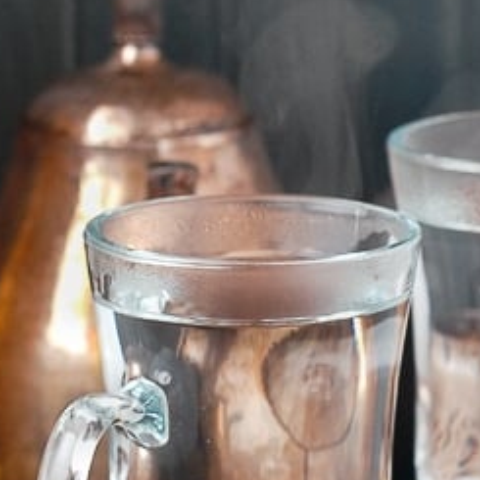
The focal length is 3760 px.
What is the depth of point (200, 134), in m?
1.063
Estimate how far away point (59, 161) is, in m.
1.065
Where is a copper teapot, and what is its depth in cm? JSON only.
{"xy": [42, 243], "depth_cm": 106.7}
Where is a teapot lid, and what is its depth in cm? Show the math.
Location: (138, 83)
Endpoints: (30, 108), (226, 81)
Apparent size = √((226 − 30)² + (108 − 81)²) = 198 px
Real size ≈ 5.6 cm
Distance = focal length × real size ÷ apparent size = 3760 × 5.6 ÷ 198 = 106.3 cm
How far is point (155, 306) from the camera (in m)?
0.898
